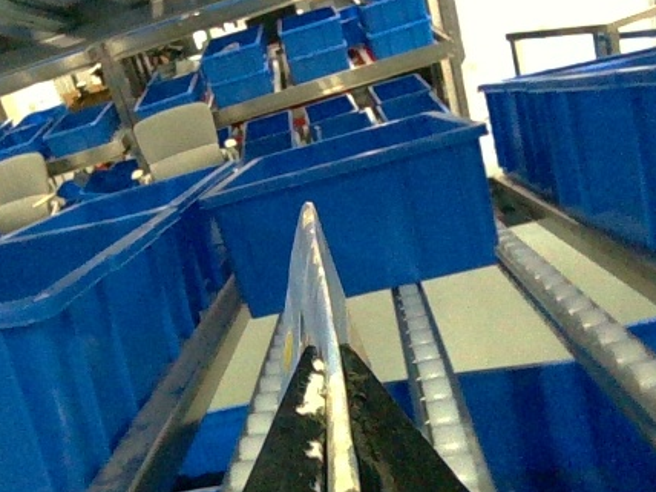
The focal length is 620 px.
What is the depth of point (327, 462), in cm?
7.7
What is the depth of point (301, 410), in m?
0.079
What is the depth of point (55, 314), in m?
0.420
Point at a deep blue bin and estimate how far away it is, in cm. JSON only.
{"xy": [397, 189], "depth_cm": 73.7}
